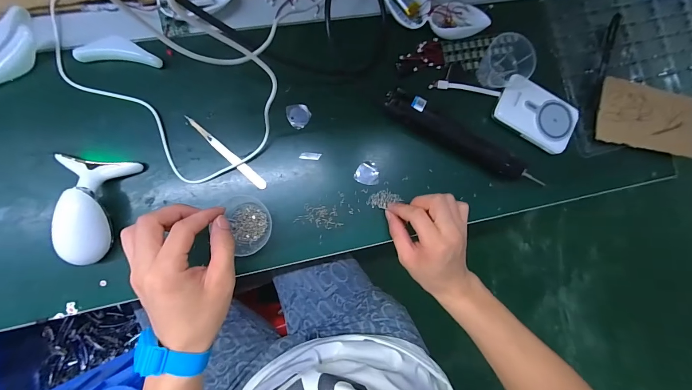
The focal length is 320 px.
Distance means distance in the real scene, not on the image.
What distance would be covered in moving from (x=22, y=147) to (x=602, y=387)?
1.826 meters

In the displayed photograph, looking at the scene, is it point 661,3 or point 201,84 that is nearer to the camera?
point 201,84

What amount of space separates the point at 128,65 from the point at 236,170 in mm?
180

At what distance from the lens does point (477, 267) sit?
4.295 ft

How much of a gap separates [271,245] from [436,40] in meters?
0.344

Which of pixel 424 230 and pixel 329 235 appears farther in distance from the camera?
pixel 329 235

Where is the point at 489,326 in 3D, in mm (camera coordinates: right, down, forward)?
(169, 155, 376)

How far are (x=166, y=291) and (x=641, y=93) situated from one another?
2.153 feet

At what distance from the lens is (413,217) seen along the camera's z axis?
0.375m

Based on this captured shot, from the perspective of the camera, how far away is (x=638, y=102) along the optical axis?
464 millimetres

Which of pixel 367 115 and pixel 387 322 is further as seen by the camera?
pixel 387 322

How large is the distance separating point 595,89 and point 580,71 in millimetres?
34

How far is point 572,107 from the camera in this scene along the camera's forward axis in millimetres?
435

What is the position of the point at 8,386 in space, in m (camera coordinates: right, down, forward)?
(-0.759, 0.431, 0.717)

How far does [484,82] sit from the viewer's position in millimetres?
441

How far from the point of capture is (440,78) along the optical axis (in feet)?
1.419

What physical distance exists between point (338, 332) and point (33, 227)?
0.414 m

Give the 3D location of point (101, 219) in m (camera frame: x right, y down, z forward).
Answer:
(-0.265, 0.027, 0.345)

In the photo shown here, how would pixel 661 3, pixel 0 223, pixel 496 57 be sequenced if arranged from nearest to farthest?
pixel 0 223 → pixel 496 57 → pixel 661 3

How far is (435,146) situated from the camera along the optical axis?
1.397 feet

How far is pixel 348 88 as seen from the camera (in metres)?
0.412

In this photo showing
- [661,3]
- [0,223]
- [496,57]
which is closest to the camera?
[0,223]

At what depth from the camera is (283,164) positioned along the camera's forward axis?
1.327 feet
